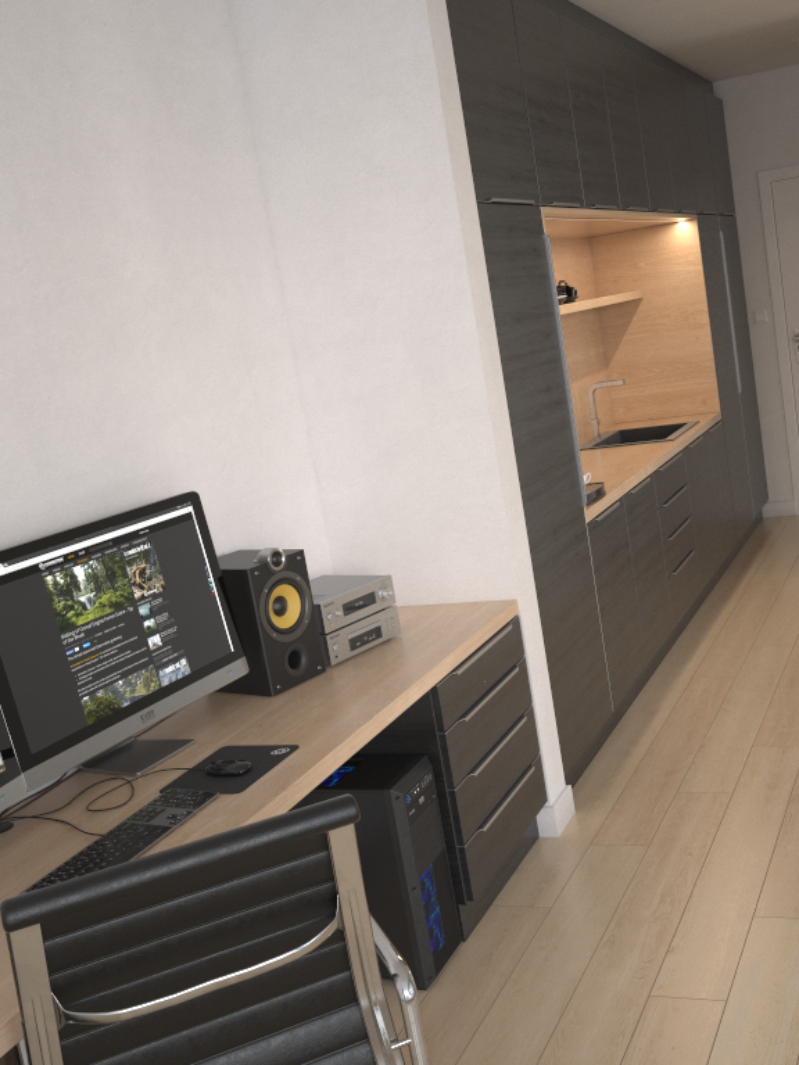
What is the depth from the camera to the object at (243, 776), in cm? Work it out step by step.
Edges: (168, 787), (298, 746)
Actual size across the line of sight ≈ 28.3 cm
Size in the image = √((298 - 168)² + (787 - 746)²) = 136 px
Focal length ≈ 1230 px
Distance from the camera = focal length × actual size / size in the image = 1230 × 28.3 / 136 = 255.9 cm
